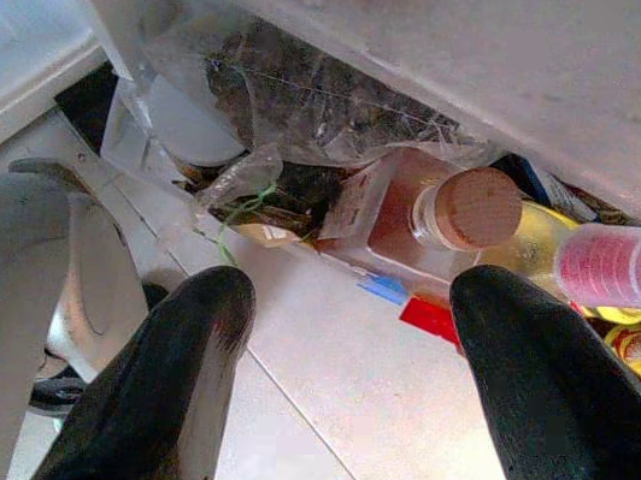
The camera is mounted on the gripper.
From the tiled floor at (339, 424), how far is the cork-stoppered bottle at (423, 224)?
Around 18.8 in.
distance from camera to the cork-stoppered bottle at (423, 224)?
About 8.5 in from the camera.
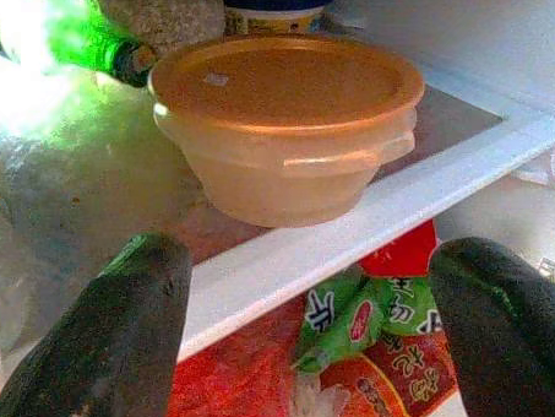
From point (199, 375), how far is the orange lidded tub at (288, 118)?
Around 8.0 in.
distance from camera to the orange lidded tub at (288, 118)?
About 8.2 in from the camera.
